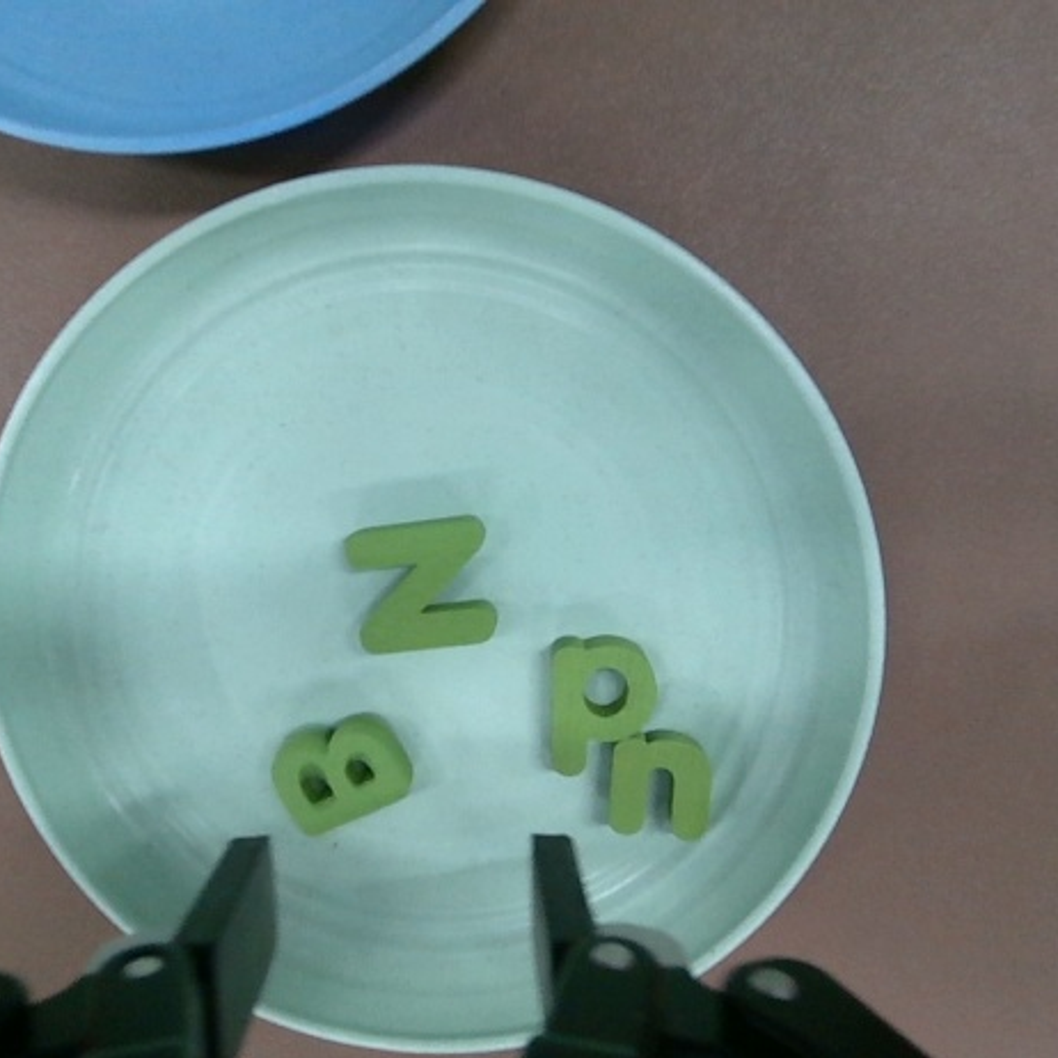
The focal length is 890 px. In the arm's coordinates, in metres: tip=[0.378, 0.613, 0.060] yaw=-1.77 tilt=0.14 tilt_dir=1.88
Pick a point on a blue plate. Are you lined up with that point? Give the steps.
Blue plate: pixel (79, 74)
Spot straight below the gripper: (441, 748)
Gap right in the picture ≈ -0.073 m
Gap up in the picture ≈ 0.157 m
Picture right, in the arm's axes = (cos(yaw), sin(yaw)) = (cos(-1.77), sin(-1.77)) = (-0.198, -0.980)
Picture up, in the arm's axes = (-sin(yaw), cos(yaw)) = (0.980, -0.198)
Move = gap right × picture right + gap up × picture up = -0.073 × (-0.198, -0.980) + 0.157 × (0.980, -0.198) = (0.168, 0.040) m
New position = tip + move = (0.378, 0.613) + (0.168, 0.040) = (0.546, 0.653) m
Length of the move = √(0.168² + 0.040²) = 0.173 m
Lined up (within 0.02 m)? 0.173 ≥ 0.02, so no
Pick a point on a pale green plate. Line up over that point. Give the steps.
Pale green plate: pixel (374, 344)
Spot straight below the gripper: (441, 748)
Gap right in the picture ≈ -0.014 m
Gap up in the picture ≈ 0.099 m
Picture right, in the arm's axes = (cos(yaw), sin(yaw)) = (cos(-1.77), sin(-1.77)) = (-0.198, -0.980)
Picture up, in the arm's axes = (-sin(yaw), cos(yaw)) = (0.980, -0.198)
Move = gap right × picture right + gap up × picture up = -0.014 × (-0.198, -0.980) + 0.099 × (0.980, -0.198) = (0.100, -0.006) m
New position = tip + move = (0.378, 0.613) + (0.100, -0.006) = (0.478, 0.607) m
Length of the move = √(0.100² + (-0.006)²) = 0.100 m
Lined up before moving (within 0.02 m)? 0.100 ≥ 0.02, so no
